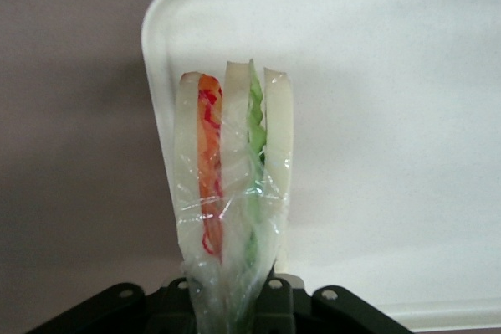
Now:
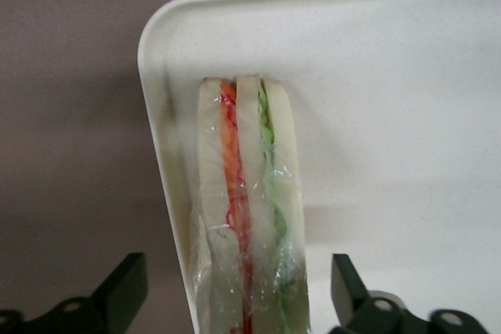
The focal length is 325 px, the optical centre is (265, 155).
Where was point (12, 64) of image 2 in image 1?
[18, 43]
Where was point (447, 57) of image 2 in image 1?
[429, 42]
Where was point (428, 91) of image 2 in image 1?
[411, 74]
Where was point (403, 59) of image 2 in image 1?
[389, 43]
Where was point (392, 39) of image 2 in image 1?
[379, 25]
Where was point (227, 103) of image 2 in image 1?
moved
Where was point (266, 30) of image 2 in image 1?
[262, 14]
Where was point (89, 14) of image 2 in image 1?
out of view
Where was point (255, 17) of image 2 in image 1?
[252, 2]
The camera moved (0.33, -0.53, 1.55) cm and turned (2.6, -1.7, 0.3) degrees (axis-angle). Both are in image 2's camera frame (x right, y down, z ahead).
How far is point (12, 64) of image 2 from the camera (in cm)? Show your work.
Match in image 1: (18, 43)
Lens distortion: small
Corrected for the turn = (18, 43) rotated by (-2.6, 1.7, -0.3) degrees = (36, 63)
Disparity in x = 36 - 12 = 24 px
Pixels from centre = 36 - 265 = -229 px
Depth = (focal length × move right - pixels from centre × move ahead) / disparity = (325 × 0.33 - (-229) × 1.55) / 24 = (107.25 - (-354.95)) / 24 = 462.2 / 24 = 19.3 cm
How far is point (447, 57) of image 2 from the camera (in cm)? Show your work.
Match in image 1: (429, 42)
Lens distortion: small
Corrected for the turn = (429, 42) rotated by (-2.6, 1.7, -0.3) degrees = (438, 56)
Disparity in x = 438 - 447 = -9 px, too small to triangulate
Depth ≈ 18.2 cm
